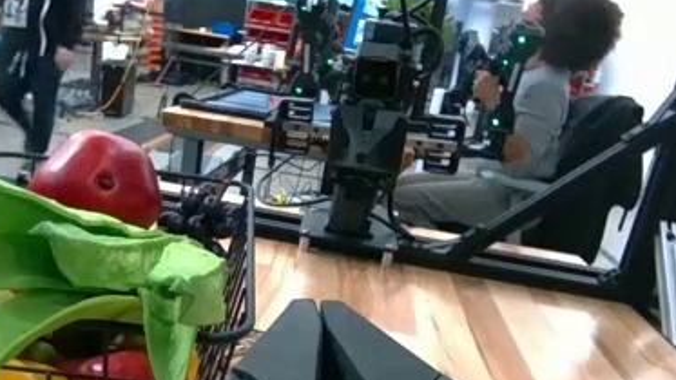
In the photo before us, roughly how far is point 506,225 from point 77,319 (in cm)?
64.7

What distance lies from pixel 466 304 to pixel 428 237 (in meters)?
0.155

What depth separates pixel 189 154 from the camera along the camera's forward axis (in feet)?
6.130

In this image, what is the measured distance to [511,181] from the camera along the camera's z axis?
1.810 metres

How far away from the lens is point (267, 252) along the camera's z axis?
2.372 feet

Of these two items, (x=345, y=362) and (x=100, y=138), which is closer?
(x=345, y=362)

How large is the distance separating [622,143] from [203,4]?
15.469ft

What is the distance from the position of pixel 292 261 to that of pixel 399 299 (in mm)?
137

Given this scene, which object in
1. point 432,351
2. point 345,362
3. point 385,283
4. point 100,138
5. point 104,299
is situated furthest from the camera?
point 385,283

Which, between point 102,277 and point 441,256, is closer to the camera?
point 102,277

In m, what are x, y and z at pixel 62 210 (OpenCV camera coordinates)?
(-0.098, 0.007, 0.199)

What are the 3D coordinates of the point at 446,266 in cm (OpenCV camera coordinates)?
(13.8, 10.0, 77.2)

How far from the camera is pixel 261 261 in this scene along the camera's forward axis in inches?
27.02

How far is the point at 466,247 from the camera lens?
2.534 ft

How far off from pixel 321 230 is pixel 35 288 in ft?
1.949

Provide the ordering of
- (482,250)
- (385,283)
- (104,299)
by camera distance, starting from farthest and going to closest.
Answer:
(482,250)
(385,283)
(104,299)

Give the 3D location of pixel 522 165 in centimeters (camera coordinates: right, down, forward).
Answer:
(55.0, -7.0, 184.4)

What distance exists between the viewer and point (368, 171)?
0.734 meters

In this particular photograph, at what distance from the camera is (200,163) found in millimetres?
1892

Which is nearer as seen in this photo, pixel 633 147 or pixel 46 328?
pixel 46 328

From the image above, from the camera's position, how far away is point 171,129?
1746 mm

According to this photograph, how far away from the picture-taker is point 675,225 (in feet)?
2.453

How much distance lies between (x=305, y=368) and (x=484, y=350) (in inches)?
21.16
